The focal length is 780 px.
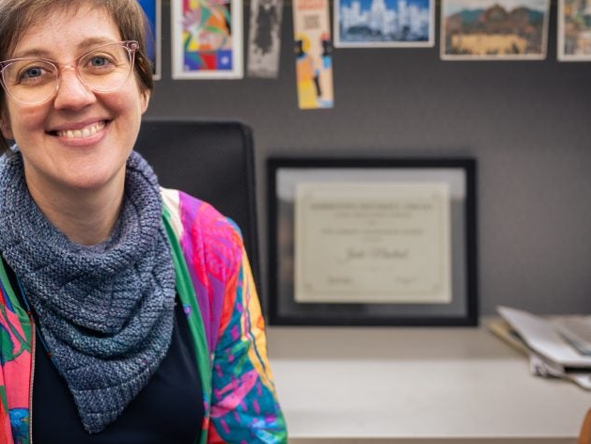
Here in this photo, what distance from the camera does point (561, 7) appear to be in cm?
126

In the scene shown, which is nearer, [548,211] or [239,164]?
[239,164]

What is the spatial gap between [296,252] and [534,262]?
468 millimetres

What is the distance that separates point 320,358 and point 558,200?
584 millimetres

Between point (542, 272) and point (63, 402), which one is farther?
point (542, 272)

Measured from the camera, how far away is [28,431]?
0.80m

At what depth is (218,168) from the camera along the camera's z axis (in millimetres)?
1023

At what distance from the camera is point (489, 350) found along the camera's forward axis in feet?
4.53

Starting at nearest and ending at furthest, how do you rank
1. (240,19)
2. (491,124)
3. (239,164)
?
(239,164) < (240,19) < (491,124)

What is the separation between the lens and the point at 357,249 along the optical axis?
1486 millimetres

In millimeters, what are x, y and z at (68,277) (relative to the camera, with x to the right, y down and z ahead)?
(-241, 59, 811)

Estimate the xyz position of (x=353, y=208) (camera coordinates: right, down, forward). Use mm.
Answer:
(110, -26, 1485)

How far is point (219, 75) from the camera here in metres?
1.23

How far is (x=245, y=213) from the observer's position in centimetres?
103

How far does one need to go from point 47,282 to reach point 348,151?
2.65 ft

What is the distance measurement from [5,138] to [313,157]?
0.71 meters

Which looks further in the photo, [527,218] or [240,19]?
[527,218]

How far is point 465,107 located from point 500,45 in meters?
0.23

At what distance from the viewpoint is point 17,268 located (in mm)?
796

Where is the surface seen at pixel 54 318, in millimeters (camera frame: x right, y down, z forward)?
(-255, 102, 813)

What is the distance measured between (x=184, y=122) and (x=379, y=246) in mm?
585

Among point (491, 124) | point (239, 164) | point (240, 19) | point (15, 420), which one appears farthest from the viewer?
point (491, 124)

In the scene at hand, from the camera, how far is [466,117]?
1.50 m
